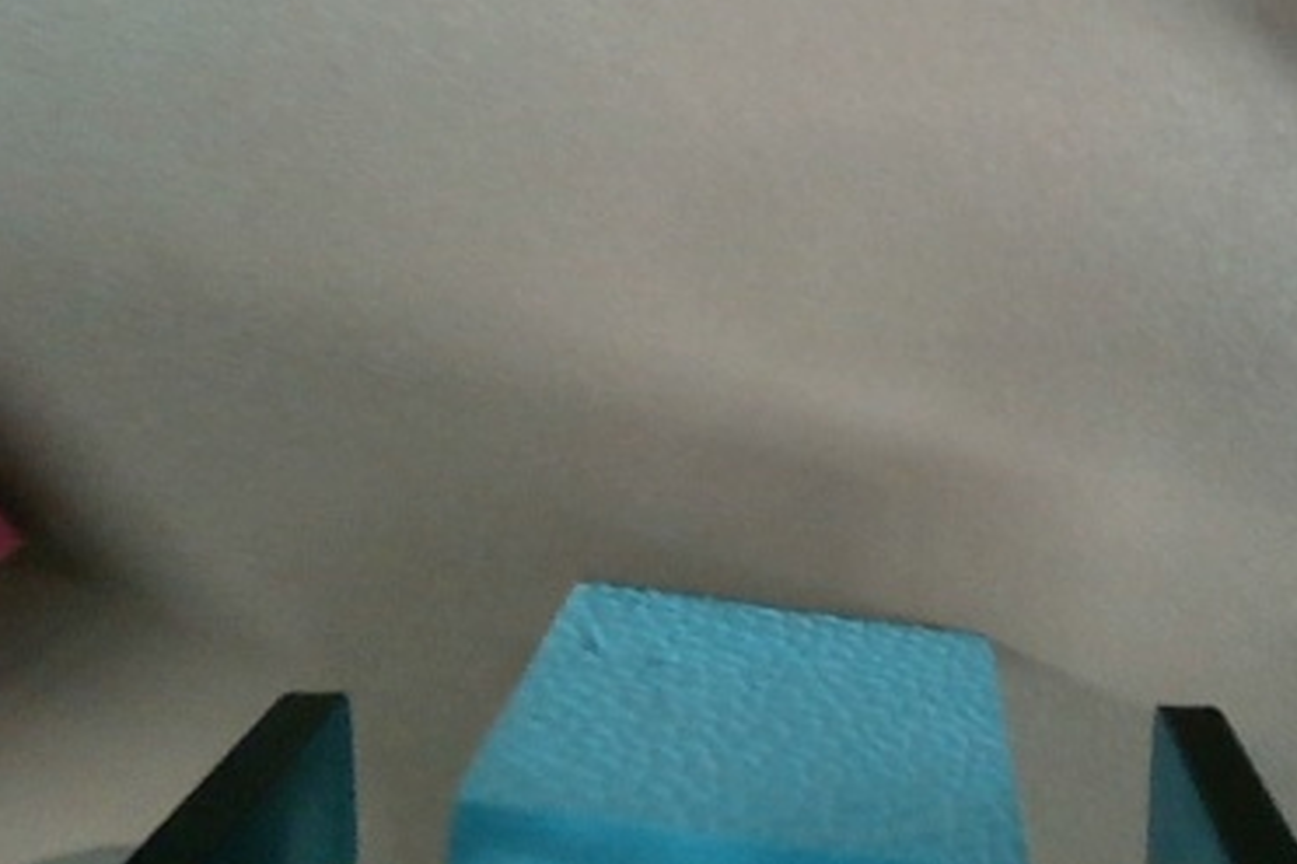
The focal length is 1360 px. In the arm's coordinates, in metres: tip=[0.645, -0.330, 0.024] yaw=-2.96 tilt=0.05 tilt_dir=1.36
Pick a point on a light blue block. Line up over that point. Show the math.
Light blue block: at (739, 855)
Going straight down, the gripper lands at: (754, 772)
Offset right in the image ≈ 0.001 m
Offset up in the image ≈ 0.006 m (measured in the arm's xy plane; from this camera angle, the point appears below the landing spot)
Image right, in the arm's axes = (cos(yaw), sin(yaw)) = (cos(-2.96), sin(-2.96)) = (-0.984, -0.181)
Image up, in the arm's axes = (-sin(yaw), cos(yaw)) = (0.181, -0.984)
Move = offset right × image right + offset up × image up = 0.001 × (-0.984, -0.181) + 0.006 × (0.181, -0.984) = (0.000, -0.006) m
Target = tip + move = (0.645, -0.330) + (0.000, -0.006) = (0.645, -0.336) m
Length of the move = √(0.000² + (-0.006)²) = 0.006 m
Lined up already (within 0.02 m)? 0.006 < 0.02, so yes
